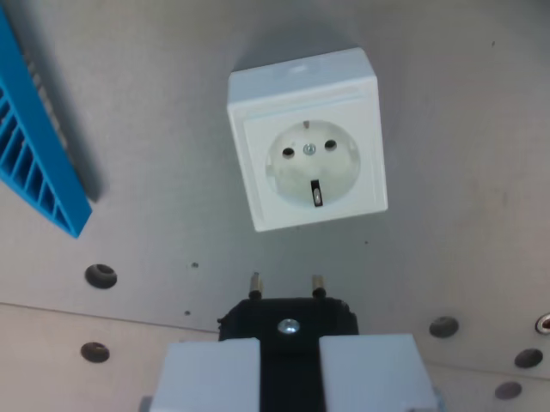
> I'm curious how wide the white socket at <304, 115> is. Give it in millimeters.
Just about 59mm.
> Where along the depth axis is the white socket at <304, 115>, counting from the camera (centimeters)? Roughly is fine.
Maybe 21cm.
